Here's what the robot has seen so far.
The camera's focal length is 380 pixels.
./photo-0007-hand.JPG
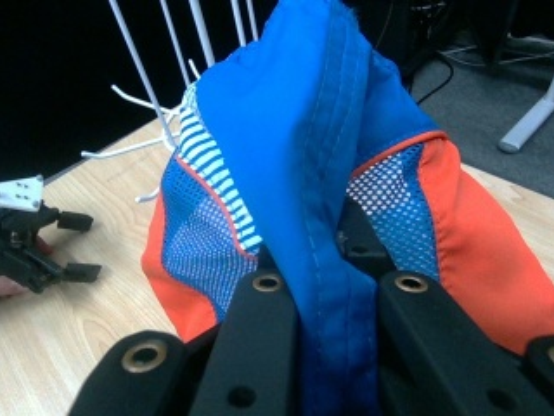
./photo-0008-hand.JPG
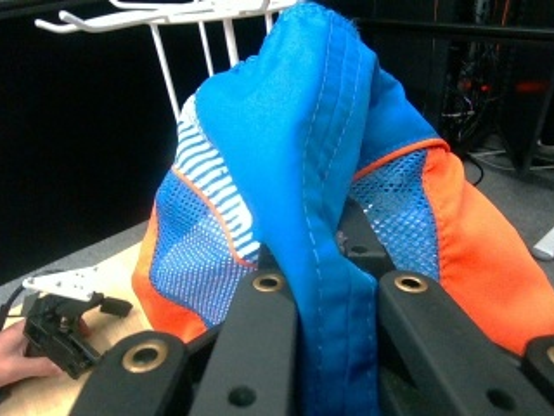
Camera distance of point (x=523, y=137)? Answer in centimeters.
Around 162.3 cm.
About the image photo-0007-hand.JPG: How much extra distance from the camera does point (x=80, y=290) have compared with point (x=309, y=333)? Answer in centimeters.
Around 38.3 cm.
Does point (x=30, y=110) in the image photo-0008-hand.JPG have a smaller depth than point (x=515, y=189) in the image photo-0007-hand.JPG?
No.
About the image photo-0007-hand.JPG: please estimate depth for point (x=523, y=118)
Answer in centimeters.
Around 143.8 cm.
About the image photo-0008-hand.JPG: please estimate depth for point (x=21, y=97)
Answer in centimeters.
Around 112.3 cm.
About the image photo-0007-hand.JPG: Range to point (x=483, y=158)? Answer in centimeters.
Around 138.8 cm.
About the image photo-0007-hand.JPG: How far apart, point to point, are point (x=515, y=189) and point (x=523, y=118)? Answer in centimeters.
Around 120.8 cm.
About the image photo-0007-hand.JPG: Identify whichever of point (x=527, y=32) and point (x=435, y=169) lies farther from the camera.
Point (x=527, y=32).
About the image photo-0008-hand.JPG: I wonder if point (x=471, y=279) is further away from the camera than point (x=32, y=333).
No.
